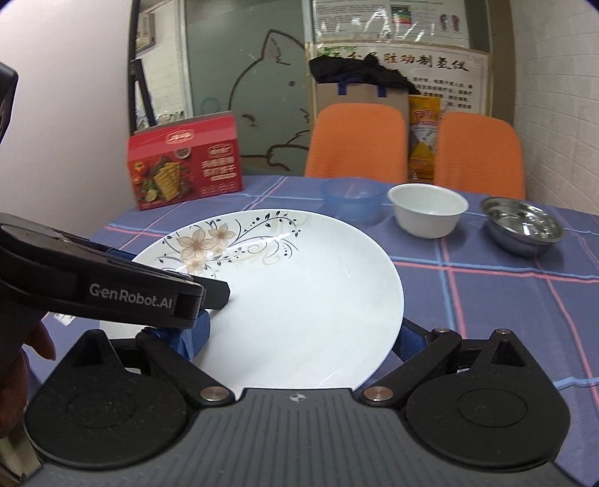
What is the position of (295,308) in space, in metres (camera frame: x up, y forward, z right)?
(-0.037, 0.160, -0.002)

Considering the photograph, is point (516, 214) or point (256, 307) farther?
point (516, 214)

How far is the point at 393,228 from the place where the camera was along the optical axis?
0.383 meters

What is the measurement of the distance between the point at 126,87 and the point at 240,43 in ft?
3.467

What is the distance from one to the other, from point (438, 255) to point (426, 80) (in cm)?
121.9

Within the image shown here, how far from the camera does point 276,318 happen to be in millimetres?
155

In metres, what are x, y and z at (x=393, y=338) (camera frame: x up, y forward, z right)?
(-0.039, 0.105, 0.039)

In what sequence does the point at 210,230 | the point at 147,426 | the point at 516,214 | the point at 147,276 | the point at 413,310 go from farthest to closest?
1. the point at 516,214
2. the point at 413,310
3. the point at 210,230
4. the point at 147,276
5. the point at 147,426

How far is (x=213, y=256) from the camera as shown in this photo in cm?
21.4

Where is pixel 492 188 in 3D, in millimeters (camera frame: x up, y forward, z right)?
(200, 814, 692)

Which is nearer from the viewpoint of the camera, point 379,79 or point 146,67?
point 379,79

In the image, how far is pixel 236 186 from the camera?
54.7cm

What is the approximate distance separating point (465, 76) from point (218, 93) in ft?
4.673

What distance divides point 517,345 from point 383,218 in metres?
0.356

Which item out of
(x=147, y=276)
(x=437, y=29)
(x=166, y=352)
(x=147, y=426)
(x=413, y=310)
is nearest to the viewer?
(x=147, y=426)

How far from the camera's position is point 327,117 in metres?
0.944

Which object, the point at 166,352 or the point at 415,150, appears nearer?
the point at 166,352

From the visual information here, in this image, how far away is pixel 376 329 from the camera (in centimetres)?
12.2

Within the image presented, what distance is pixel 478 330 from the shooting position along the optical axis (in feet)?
0.688

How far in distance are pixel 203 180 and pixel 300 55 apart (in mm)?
1173

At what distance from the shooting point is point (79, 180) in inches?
20.37

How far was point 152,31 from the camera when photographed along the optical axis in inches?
54.09

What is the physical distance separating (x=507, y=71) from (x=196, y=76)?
1822 mm
